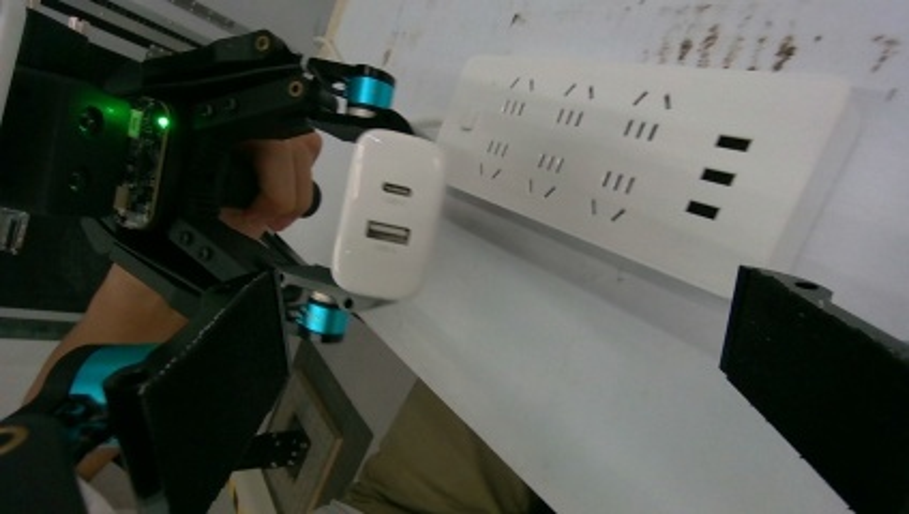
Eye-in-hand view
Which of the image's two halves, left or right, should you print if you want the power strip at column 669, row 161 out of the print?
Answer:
left
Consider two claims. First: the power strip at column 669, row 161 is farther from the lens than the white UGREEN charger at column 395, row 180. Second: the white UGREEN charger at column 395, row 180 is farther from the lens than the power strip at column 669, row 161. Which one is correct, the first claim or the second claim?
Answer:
the first claim
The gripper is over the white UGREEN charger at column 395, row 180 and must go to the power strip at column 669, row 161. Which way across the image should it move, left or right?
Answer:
right
